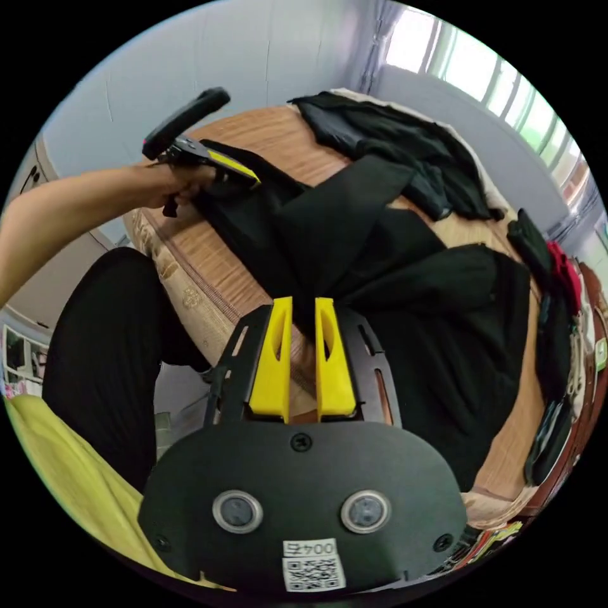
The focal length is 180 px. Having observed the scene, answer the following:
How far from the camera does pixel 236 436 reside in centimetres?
4.4

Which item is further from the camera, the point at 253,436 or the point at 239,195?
the point at 239,195

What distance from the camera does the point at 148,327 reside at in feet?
0.680

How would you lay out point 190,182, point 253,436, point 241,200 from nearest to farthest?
point 253,436 < point 190,182 < point 241,200

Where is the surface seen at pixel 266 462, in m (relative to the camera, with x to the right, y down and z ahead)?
(-0.011, 0.045, 0.039)

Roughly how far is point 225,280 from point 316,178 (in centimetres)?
28.6

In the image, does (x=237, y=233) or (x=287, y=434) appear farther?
(x=237, y=233)

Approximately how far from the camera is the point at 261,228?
0.770 ft

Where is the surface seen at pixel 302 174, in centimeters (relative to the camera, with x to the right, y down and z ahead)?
(-0.7, -28.4, 31.7)

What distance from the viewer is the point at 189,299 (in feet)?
0.706

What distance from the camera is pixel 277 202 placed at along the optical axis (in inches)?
10.05

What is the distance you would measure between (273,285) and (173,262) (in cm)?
17.3

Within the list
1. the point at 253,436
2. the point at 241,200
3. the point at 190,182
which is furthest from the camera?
the point at 241,200

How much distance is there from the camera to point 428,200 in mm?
286

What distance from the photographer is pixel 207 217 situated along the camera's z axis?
25.1 centimetres

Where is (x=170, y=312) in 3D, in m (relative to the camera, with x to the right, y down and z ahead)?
(-0.228, 0.009, 0.246)

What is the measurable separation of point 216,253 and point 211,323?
0.340ft

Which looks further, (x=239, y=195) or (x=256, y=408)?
(x=239, y=195)

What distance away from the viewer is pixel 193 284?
21.7 centimetres

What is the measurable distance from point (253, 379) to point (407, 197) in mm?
462

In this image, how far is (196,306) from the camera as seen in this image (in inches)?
8.35

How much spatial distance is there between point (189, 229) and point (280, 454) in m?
0.326

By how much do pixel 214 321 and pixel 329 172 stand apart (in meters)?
0.383
